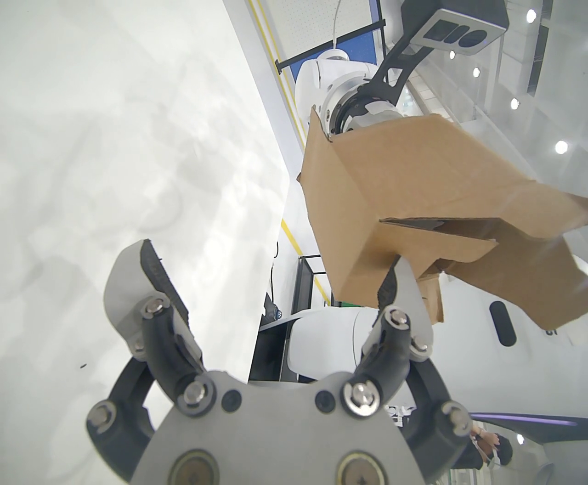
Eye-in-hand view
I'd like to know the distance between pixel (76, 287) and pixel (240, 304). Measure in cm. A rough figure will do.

25 cm

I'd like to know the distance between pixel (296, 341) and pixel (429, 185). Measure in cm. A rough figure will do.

56 cm

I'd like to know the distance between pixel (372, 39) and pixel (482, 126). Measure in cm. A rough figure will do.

345 cm

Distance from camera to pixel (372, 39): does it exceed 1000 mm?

yes

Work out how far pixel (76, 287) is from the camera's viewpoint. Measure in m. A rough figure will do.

0.17 m

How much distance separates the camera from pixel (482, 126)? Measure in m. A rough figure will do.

3.93 m

